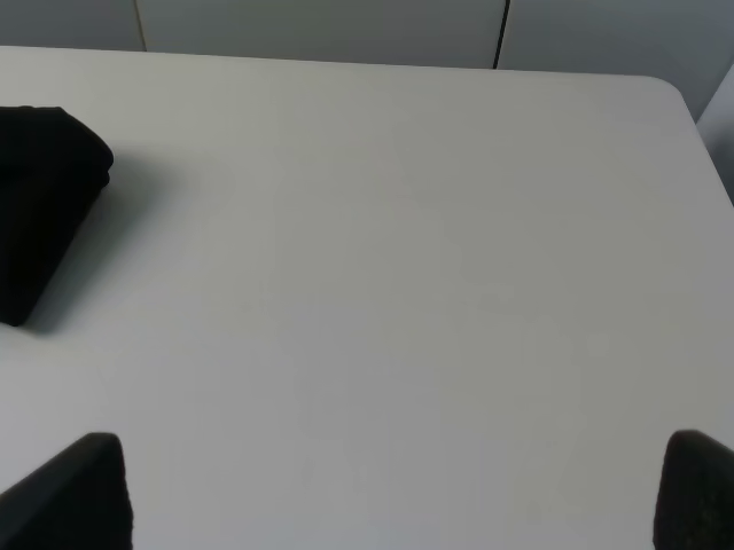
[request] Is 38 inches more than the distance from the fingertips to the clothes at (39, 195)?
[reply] Yes
